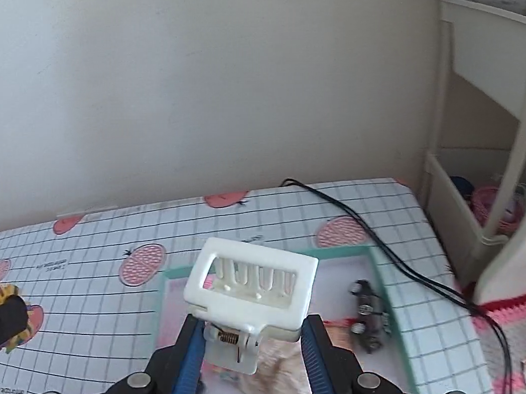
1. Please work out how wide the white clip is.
4.7 cm.
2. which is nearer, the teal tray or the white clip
The white clip.
